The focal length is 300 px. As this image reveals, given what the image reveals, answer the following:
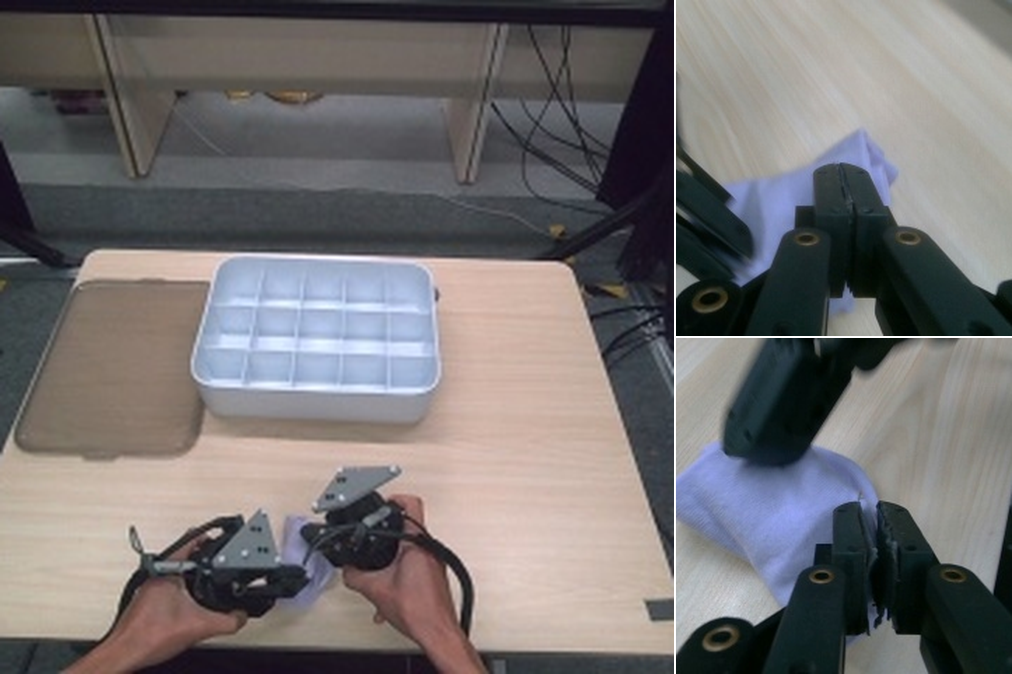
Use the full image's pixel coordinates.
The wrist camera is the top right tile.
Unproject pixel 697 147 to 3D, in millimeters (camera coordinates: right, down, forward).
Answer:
(-82, -11, 163)

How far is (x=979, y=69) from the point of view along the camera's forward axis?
0.627 feet

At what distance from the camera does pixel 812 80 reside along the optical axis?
0.185m

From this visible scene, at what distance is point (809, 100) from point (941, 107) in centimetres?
7.5

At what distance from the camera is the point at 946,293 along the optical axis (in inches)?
2.14

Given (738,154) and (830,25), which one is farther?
(830,25)

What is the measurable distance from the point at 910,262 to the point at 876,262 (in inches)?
0.52

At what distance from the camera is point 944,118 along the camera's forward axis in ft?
0.576

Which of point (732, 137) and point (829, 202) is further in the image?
point (732, 137)

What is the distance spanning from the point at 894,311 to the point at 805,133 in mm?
119

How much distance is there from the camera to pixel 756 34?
20.1 centimetres

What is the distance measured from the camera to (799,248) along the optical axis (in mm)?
65

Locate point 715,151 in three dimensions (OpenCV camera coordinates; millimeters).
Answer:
(-71, -9, 162)

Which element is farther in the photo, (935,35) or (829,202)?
(935,35)

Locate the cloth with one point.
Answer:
(784,195)

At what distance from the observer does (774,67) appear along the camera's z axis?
188mm

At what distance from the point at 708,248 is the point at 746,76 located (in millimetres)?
124

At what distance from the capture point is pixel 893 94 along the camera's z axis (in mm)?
182
